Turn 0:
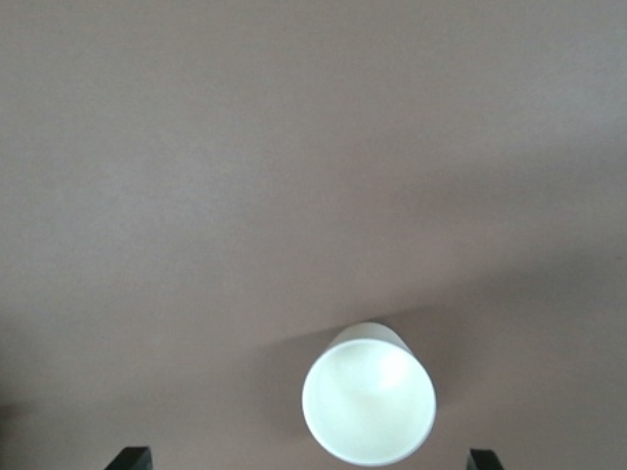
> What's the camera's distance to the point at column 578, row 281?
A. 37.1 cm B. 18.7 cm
A. 37.1 cm
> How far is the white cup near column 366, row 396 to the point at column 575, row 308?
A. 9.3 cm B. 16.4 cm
B. 16.4 cm
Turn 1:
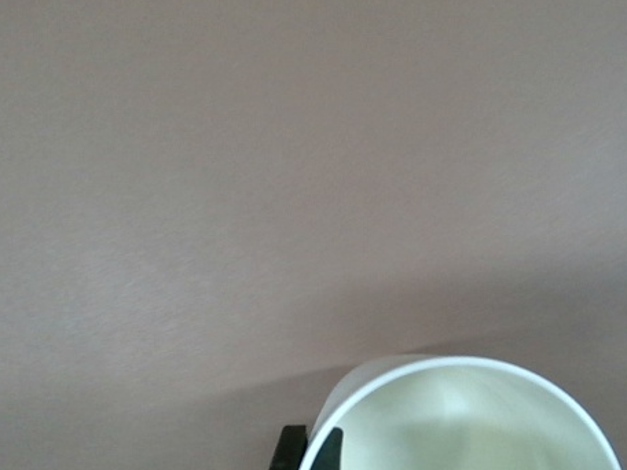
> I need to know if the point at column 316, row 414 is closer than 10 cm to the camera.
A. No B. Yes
A. No
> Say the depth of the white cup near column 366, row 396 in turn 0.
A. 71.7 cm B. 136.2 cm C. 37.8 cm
C. 37.8 cm
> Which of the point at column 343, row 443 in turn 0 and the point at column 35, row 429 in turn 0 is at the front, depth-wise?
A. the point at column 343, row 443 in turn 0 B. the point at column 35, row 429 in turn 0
A. the point at column 343, row 443 in turn 0
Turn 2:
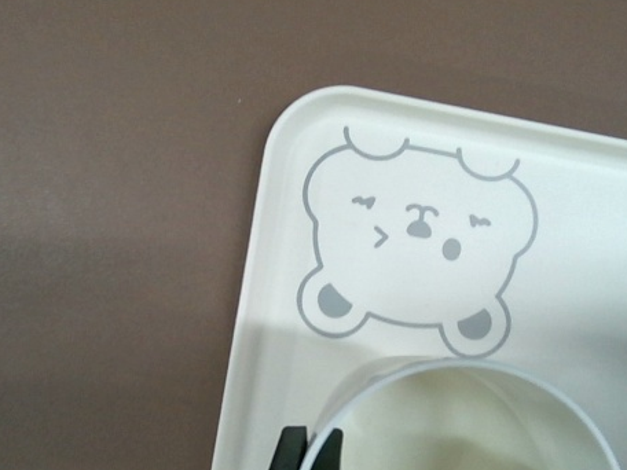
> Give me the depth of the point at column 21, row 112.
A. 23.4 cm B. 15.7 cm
A. 23.4 cm
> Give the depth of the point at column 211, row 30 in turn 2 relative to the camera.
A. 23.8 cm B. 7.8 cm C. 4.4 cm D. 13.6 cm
A. 23.8 cm
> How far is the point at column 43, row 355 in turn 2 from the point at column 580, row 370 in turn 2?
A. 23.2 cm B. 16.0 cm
A. 23.2 cm
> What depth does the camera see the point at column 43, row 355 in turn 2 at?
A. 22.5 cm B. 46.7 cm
A. 22.5 cm
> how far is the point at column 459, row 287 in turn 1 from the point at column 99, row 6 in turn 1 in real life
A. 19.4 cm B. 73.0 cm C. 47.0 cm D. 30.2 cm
A. 19.4 cm
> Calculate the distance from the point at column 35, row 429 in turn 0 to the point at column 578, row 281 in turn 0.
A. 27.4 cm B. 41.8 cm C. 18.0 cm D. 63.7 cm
B. 41.8 cm
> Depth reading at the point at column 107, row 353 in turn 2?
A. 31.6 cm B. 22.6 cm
B. 22.6 cm
